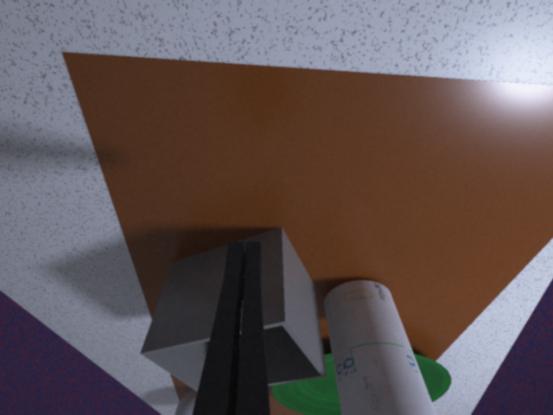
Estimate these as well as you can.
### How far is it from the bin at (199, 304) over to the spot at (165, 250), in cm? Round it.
7 cm.

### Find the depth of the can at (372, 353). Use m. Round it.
0.22 m.

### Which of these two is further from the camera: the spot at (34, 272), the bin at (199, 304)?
The spot at (34, 272).

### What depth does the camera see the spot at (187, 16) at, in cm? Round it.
15 cm.

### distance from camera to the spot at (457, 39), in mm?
158 mm.

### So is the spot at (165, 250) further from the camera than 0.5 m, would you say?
No.

